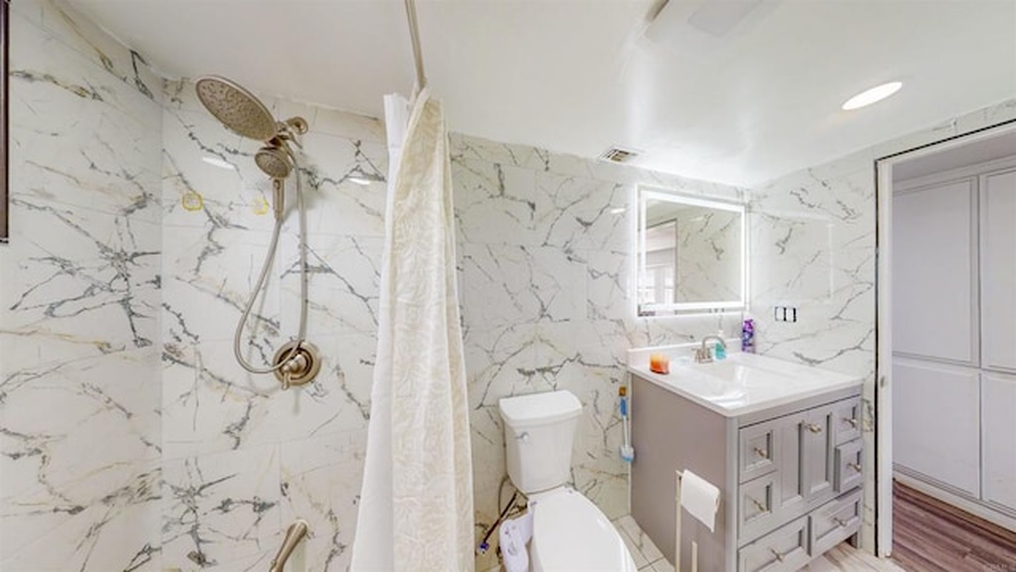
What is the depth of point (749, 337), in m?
2.021
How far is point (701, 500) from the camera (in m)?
1.181
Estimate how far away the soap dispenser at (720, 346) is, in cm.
185.4
